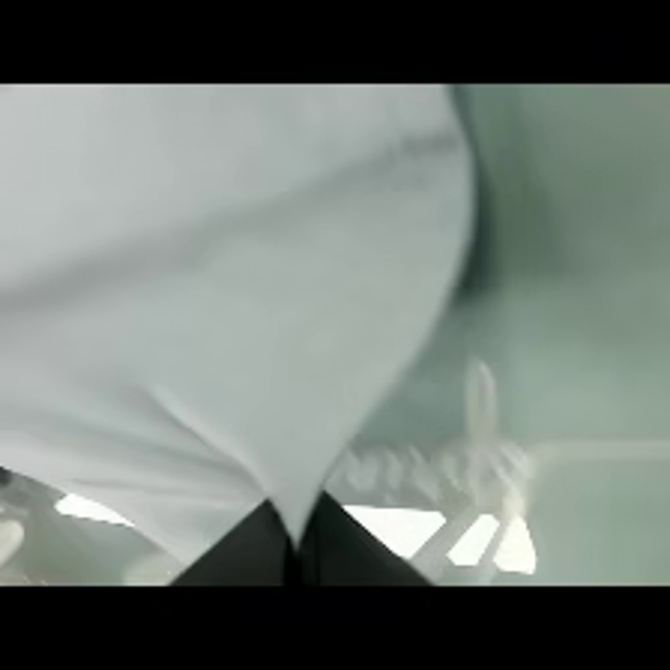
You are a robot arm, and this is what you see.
Determine whether pixel (524, 151) is positioned at a distance of less than 10 centimeters from the camera. Yes or no?
No.
Let me check the distance from pixel (297, 524) to pixel (575, 174). Use centimeters. Answer in a sentence.
The distance separating pixel (297, 524) and pixel (575, 174) is roughly 10.9 centimeters.
Hey, which is nearer the camera, pixel (617, 486) or pixel (575, 174)? Answer in a sentence.
Weighing pixel (617, 486) against pixel (575, 174) for camera distance, the nearer is pixel (575, 174).
Can you tell how far pixel (435, 474) is from the camera? Use centimeters. Answer in a sentence.
Seen from the camera, pixel (435, 474) lies at a depth of 22.9 centimeters.
In this photo, does pixel (471, 109) lie less than 31 centimeters from the point the shot was taken from? Yes or no?
Yes.
Which of pixel (297, 524) and pixel (351, 557) is the camera farther from? Answer in a sentence.
Measured from the camera, the farther of pixel (297, 524) and pixel (351, 557) is pixel (297, 524).
I'm wondering how far pixel (351, 557) is from pixel (471, 109). Use centimeters. Answer in a sentence.
A string stretched from pixel (471, 109) to pixel (351, 557) would measure 11.1 centimeters.
